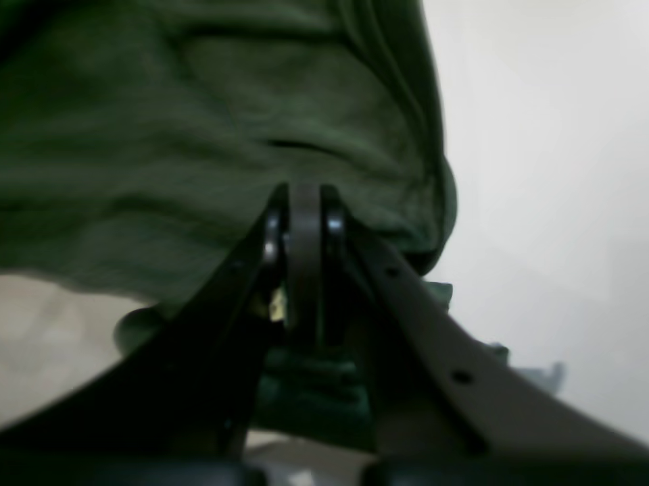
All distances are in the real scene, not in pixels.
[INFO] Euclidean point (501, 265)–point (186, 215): 5.5 inches.
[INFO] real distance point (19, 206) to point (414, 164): 6.9 inches.
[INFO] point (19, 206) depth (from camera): 6.4 inches.
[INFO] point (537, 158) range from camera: 6.3 inches.
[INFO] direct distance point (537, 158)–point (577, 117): 0.9 inches.
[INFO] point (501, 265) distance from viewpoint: 6.6 inches.
